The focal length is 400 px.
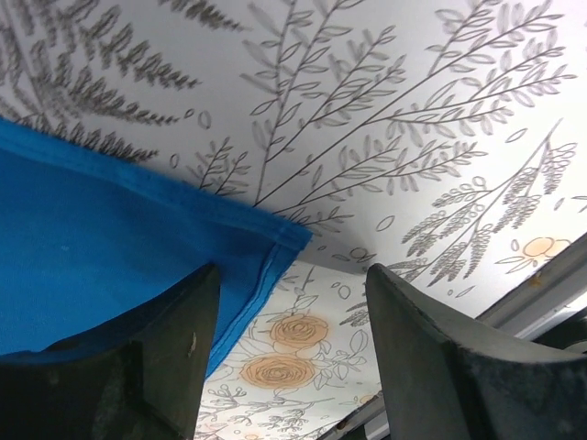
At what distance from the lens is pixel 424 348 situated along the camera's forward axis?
0.082m

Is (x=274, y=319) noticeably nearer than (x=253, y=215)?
No

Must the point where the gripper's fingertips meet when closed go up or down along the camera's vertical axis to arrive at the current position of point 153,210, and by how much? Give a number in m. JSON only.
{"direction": "up", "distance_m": 0.023}

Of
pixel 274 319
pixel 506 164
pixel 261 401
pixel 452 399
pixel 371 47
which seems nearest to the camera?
pixel 452 399

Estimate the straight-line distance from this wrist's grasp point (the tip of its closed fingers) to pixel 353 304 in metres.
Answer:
0.036

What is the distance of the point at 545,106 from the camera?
0.108 metres

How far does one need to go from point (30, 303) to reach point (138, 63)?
0.116 m

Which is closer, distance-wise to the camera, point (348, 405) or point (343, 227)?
point (343, 227)

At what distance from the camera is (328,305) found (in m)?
0.168

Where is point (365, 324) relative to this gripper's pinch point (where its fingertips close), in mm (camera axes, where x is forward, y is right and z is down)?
(29, 33, 27)

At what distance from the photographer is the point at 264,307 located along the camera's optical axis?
167 millimetres

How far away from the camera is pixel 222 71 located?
0.325 feet

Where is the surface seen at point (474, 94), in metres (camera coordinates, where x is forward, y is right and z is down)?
(0.105, 0.048, -0.033)

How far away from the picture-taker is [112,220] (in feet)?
0.427

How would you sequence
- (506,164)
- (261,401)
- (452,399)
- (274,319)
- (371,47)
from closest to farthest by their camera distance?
(452,399) < (371,47) < (506,164) < (274,319) < (261,401)

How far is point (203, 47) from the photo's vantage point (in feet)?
0.311

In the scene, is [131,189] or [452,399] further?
[131,189]

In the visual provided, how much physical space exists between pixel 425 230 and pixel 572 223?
0.173 feet

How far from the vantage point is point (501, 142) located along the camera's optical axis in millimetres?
115

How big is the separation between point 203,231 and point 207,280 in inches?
0.68

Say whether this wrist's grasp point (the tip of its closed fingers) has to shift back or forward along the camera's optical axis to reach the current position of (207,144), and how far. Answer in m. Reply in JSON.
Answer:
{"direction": "back", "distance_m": 0.036}

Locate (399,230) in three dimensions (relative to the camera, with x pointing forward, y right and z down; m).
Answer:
(0.139, 0.037, 0.004)

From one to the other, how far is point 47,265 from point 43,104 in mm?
66

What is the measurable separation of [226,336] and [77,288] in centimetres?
6.3

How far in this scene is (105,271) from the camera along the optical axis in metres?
0.147

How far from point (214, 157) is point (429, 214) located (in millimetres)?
74

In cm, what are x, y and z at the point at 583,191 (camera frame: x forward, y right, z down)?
(12.9, 9.6, -1.0)
